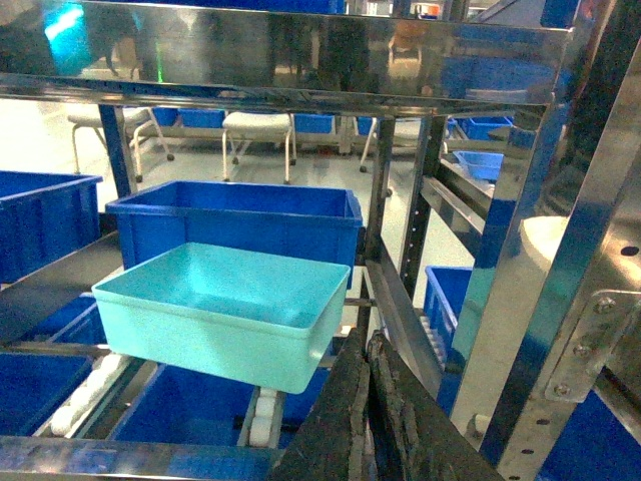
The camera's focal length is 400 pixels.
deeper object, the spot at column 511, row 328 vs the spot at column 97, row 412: the spot at column 97, row 412
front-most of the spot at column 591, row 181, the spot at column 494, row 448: the spot at column 591, row 181
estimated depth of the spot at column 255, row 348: 51.4 cm
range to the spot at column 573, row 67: 21.3 cm
